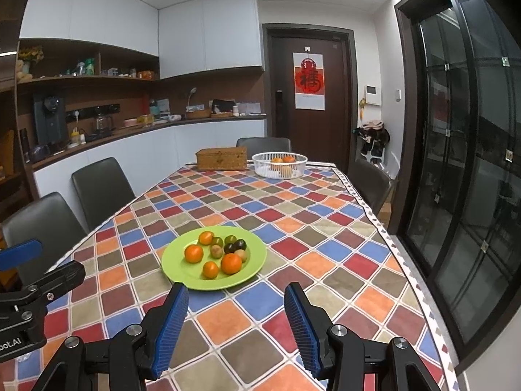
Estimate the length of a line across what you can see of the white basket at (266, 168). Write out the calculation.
Actual span ≈ 23.1 cm
Edge pixels: (254, 164), (305, 166)
Span in pixels = √((305 − 254)² + (166 − 164)²) = 51 px
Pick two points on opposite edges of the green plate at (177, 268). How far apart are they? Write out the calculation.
Actual span ≈ 21.7 cm
Edge pixels: (161, 263), (266, 252)
Span in pixels = √((266 − 161)² + (263 − 252)²) = 106 px
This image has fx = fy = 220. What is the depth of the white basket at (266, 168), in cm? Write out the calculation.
Depth = focal length × actual span ÷ span in pixels = 220 × 23.1 ÷ 51 = 99.6 cm
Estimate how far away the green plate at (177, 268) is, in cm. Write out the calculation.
Depth = focal length × actual span ÷ span in pixels = 220 × 21.7 ÷ 106 = 45.0 cm
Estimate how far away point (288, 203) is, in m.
0.72
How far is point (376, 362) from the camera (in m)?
0.06
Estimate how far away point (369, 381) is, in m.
0.21
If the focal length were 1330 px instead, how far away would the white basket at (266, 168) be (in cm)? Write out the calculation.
Depth = focal length × actual span ÷ span in pixels = 1330 × 23.1 ÷ 51 = 602.4 cm
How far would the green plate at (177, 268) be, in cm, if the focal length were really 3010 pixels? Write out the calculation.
Depth = focal length × actual span ÷ span in pixels = 3010 × 21.7 ÷ 106 = 616.2 cm
